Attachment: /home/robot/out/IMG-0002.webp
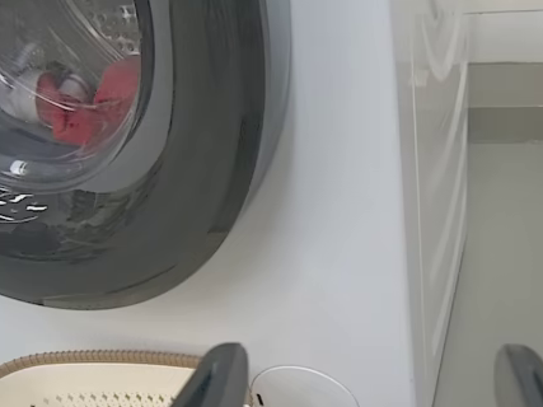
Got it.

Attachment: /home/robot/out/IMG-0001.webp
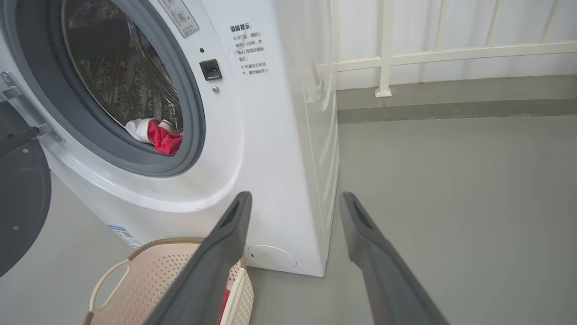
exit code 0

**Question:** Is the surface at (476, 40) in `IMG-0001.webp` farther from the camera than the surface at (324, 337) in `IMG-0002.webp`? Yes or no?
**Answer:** yes

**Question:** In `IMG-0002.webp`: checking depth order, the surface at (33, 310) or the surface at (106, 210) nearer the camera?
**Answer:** surface at (106, 210)

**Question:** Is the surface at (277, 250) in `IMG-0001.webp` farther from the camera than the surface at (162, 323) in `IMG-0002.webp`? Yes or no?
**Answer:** no

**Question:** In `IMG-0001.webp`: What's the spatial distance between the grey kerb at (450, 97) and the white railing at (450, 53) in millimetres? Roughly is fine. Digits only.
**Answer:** 168

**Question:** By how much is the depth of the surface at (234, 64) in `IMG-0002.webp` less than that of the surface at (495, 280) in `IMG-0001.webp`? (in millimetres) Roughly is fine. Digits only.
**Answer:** 54

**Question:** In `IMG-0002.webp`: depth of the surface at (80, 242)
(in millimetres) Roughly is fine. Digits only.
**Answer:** 478

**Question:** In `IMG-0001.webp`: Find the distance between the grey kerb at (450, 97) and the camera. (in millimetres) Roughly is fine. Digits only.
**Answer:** 868

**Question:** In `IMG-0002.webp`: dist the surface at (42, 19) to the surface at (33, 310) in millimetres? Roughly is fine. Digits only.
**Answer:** 261

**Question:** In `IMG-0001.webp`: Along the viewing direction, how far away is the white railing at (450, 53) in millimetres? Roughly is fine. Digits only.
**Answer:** 840

